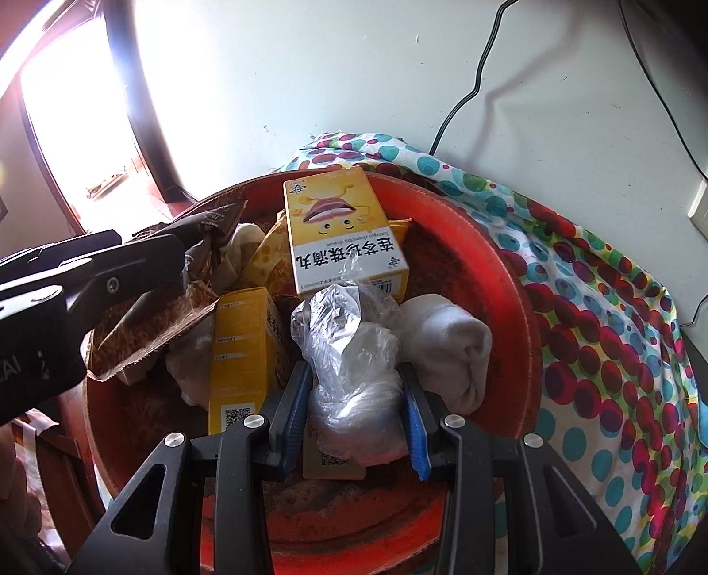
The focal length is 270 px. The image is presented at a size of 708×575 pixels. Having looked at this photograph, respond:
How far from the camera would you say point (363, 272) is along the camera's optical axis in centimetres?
12.4

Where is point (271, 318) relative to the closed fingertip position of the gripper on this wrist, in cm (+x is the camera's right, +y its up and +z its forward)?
(-4.3, 2.8, 1.0)

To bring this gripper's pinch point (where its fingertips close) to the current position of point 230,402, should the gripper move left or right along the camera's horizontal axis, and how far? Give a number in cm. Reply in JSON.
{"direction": "left", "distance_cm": 5.4}

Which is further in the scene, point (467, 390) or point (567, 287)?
point (567, 287)

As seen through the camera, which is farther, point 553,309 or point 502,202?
point 502,202

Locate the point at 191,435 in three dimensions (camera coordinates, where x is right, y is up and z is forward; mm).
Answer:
(-102, -85, 136)

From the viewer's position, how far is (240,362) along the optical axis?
117mm

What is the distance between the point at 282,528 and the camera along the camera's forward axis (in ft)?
0.343

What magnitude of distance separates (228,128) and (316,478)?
0.848m

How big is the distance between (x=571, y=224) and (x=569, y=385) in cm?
15.6

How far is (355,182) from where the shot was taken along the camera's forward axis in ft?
0.504

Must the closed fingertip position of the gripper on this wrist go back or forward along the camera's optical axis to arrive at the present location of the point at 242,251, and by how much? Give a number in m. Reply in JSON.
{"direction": "forward", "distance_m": 0.051}

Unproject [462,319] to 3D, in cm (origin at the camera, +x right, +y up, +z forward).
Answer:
(4.8, -0.8, 11.2)

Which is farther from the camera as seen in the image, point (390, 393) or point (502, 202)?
point (502, 202)

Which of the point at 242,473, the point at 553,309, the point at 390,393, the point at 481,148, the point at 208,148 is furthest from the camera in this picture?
the point at 208,148

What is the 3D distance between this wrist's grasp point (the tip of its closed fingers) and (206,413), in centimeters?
10.1

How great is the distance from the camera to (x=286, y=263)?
174mm

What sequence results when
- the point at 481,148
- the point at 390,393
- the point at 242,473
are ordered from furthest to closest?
the point at 481,148 → the point at 390,393 → the point at 242,473

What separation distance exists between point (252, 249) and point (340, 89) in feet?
1.086

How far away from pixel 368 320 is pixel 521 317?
0.312ft

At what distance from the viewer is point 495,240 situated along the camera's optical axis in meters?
0.227

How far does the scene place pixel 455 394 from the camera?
0.384 feet

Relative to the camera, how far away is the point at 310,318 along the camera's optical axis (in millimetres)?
121

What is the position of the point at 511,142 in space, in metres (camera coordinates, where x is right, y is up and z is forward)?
(0.179, 0.179, 0.229)

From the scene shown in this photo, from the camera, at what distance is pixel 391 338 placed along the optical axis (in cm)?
10.9

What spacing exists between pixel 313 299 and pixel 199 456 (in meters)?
0.081

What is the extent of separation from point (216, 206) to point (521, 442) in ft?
0.987
